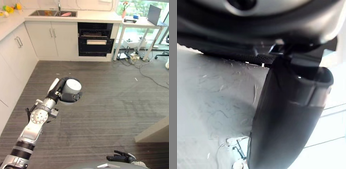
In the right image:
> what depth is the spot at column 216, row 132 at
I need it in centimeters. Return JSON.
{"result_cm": 8.4}
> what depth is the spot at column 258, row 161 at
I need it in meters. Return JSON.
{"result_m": 0.075}
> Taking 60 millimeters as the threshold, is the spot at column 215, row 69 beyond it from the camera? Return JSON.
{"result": true}
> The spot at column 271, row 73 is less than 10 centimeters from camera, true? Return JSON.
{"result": true}
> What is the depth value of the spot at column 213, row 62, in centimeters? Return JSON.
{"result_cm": 8.3}
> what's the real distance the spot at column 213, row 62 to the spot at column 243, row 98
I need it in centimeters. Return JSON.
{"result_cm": 3.6}
